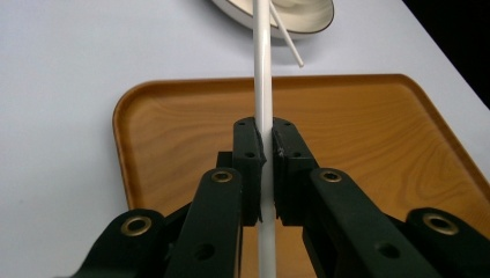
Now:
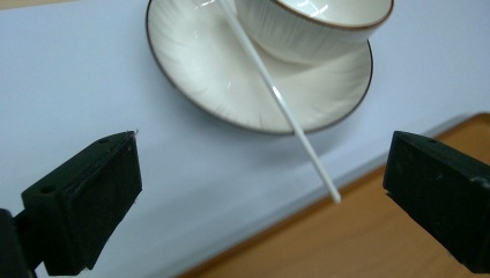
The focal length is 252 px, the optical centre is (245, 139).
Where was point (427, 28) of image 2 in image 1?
[373, 24]
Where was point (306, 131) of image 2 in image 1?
[288, 30]
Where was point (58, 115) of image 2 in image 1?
out of view
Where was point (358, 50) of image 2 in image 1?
[325, 6]
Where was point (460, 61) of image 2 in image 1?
[392, 50]
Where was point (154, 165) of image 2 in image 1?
[175, 27]
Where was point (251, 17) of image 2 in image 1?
out of view
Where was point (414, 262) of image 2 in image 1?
[346, 136]
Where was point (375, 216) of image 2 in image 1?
[324, 104]
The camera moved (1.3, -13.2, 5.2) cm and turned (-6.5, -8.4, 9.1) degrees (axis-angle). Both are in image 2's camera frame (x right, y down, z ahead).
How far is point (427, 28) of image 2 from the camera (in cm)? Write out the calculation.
In image 1: (373, 24)
Lens distortion: small
Corrected for the turn = (373, 24) rotated by (6.5, 8.4, -9.1) degrees = (408, -51)
Disparity in y = -51 − 28 = -79 px
Pixels from centre = -51 − 139 = -190 px
Depth = (focal length × move down − pixels from centre × move ahead) / disparity = (252 × (-13.2) − (-190) × 5.2) / (-79) = (-3326.4 − (-988)) / (-79) = -2338.4 / (-79) = 29.6 cm
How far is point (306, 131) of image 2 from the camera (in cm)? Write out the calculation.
In image 1: (288, 30)
Lens distortion: small
Corrected for the turn = (288, 30) rotated by (6.5, 8.4, -9.1) degrees = (309, -19)
Disparity in y = -19 − 131 = -150 px
Pixels from centre = -19 − 139 = -158 px
Depth = (focal length × move down − pixels from centre × move ahead) / disparity = (252 × (-13.2) − (-158) × 5.2) / (-150) = (-3326.4 − (-821.6)) / (-150) = -2504.8 / (-150) = 16.7 cm
